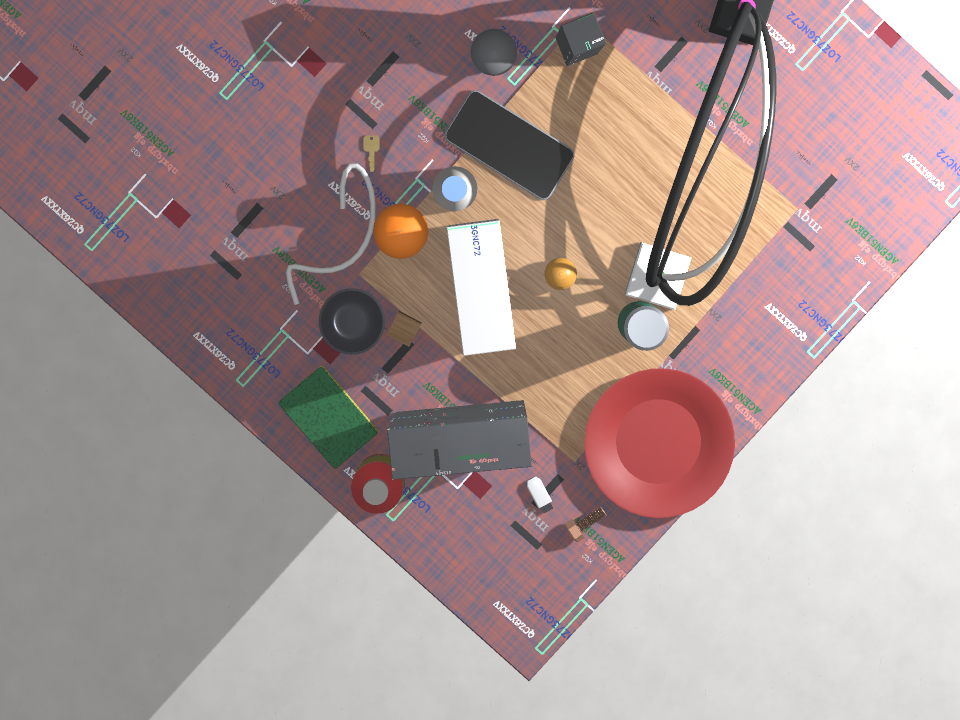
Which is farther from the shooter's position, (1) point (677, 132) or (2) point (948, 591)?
(2) point (948, 591)

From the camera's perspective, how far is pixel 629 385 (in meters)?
2.801

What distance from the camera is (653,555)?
373.5 centimetres

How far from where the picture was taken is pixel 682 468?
282.2cm

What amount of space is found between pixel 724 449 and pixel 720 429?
0.025 metres

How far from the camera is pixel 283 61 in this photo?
279.3 cm

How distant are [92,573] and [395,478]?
126.9cm

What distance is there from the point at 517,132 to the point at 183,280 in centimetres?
45.0

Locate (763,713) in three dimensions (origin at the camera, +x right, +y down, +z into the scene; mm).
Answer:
(467, 583, 3754)

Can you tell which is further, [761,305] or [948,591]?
[948,591]

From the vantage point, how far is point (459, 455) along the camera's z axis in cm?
260.6

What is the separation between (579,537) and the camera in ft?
9.230

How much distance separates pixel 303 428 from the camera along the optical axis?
2799mm

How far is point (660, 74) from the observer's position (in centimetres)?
279.5

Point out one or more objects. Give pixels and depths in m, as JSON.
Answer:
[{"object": "bowl", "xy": [351, 321], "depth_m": 2.812}, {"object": "box", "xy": [481, 287], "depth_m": 2.597}]

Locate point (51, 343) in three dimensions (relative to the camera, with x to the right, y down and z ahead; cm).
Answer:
(-69.8, -2.7, 371.0)

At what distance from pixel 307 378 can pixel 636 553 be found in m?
0.463
